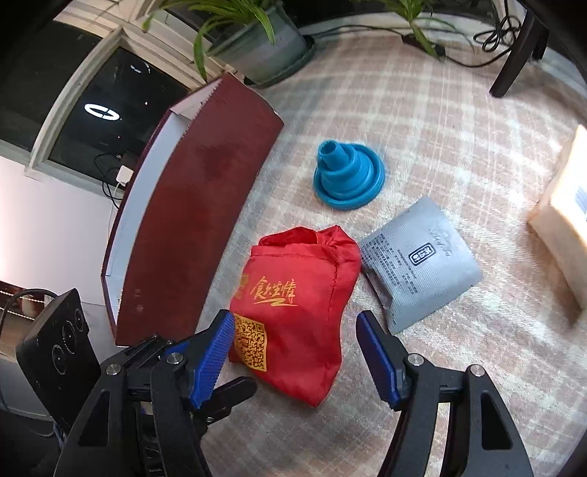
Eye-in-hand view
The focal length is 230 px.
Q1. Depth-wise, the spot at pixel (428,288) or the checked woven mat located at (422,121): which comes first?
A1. spot at pixel (428,288)

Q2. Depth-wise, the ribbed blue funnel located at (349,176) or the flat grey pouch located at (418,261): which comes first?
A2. flat grey pouch

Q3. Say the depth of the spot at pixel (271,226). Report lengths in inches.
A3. 9

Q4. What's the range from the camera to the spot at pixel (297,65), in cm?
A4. 26

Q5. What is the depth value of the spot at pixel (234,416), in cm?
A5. 19

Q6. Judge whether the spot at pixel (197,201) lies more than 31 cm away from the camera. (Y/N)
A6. N.

